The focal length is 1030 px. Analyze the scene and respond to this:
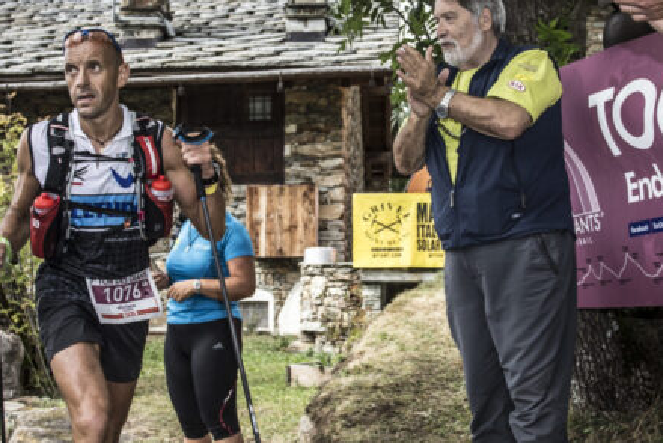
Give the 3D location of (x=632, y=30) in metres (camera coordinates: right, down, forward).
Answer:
(1.21, -0.77, 4.14)

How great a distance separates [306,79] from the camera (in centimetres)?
1496

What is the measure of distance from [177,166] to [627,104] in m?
1.85

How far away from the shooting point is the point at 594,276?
4.41 m

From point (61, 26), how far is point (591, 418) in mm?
15498

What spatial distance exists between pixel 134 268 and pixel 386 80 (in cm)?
1285

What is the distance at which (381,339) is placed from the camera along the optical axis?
769cm

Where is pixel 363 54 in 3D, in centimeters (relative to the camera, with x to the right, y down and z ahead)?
(47, -243, 1491)

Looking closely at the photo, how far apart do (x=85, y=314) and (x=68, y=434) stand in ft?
15.7

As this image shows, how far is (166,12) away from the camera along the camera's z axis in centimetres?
1707

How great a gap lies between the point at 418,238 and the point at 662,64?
895cm

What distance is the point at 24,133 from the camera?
12.7 feet

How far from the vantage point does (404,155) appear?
3892 mm

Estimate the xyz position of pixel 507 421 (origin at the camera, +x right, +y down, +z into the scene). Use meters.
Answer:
(0.64, 0.73, 3.80)

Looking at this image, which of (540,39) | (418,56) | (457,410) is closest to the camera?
(418,56)

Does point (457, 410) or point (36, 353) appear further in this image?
point (36, 353)

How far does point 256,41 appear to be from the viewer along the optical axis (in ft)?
53.2

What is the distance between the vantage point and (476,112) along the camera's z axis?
3.42m

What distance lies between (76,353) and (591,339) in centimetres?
230

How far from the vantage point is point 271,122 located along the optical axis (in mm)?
15908

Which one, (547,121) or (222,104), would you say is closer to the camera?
(547,121)

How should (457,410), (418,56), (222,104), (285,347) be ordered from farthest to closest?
(222,104) > (285,347) > (457,410) > (418,56)

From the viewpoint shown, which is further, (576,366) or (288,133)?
(288,133)
